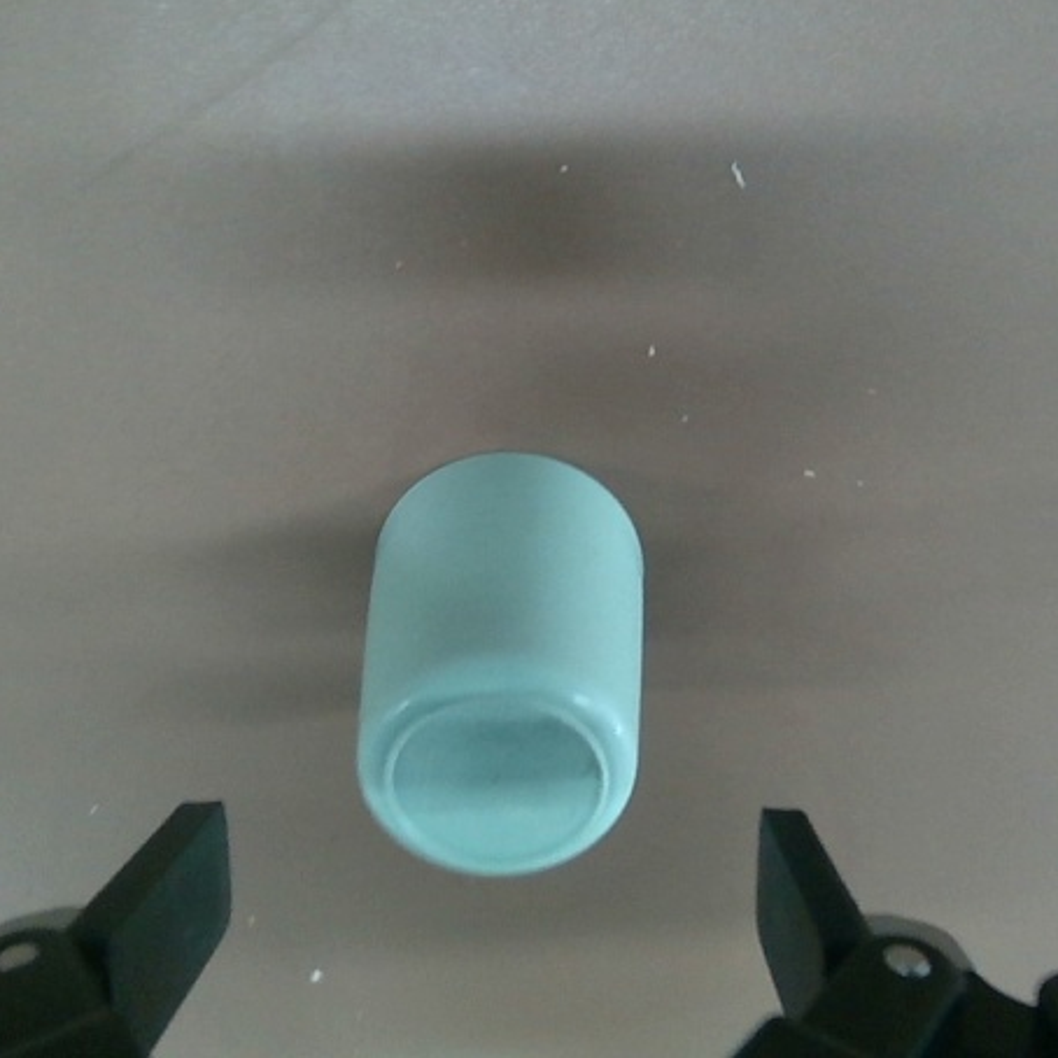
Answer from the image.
Operator: how long is the pale mint green plastic cup actually, not in the image
A. 10.2 cm
B. 20.2 cm
Robot: A
Operator: For a two-finger grasp, how wide is the pale mint green plastic cup?
A. 12.4 cm
B. 6.0 cm
C. 2.9 cm
D. 1.4 cm
Robot: B
